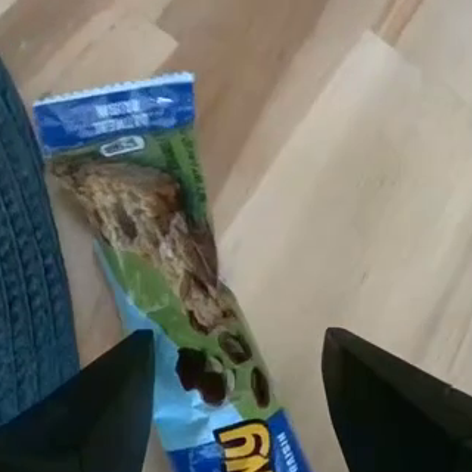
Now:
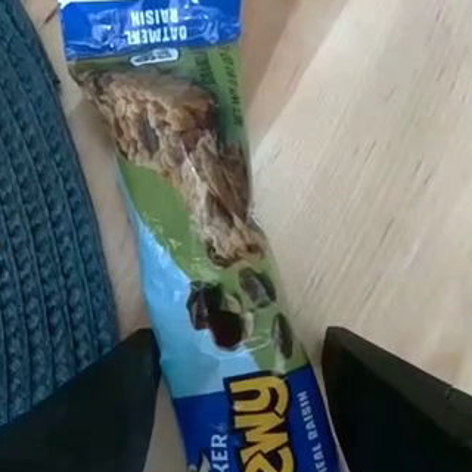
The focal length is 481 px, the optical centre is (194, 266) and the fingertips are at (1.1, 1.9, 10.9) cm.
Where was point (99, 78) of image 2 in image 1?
[76, 172]
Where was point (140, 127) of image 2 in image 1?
[119, 216]
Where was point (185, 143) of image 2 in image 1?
[160, 227]
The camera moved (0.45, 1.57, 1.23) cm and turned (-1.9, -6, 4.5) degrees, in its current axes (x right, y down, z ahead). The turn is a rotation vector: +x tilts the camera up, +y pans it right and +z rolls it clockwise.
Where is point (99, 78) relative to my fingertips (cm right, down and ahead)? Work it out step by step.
In image 1: (76, 172)
Lens distortion: small
With the camera's turn undone = (76, 172) rotated by (1.9, 6, -4.5) degrees = (120, 165)
Parallax in y = 165 - 78 = 87 px
Pixels from centre = 165 - 266 = -101 px
Depth = (focal length · move down - pixels from centre · move ahead) / parallax = (481 · 1.57 - (-101) · 1.23) / 87 = (755.17 - (-124.23)) / 87 = 879.4 / 87 = 10.1 cm
Right of the camera = (x - centre x) · depth / focal length = (99 - 194) · 10.1 / 481 = -2.0 cm
Down from the camera = (y - centre y) · depth / focal length = (78 - 266) · 10.1 / 481 = -3.9 cm
From the fingertips = (right, down, depth) - fingertips = (-2.0, -3.9, 10.1) - (1.1, 1.9, 10.9) = (-3.1, -5.8, -0.8) cm
Between the fingers? no
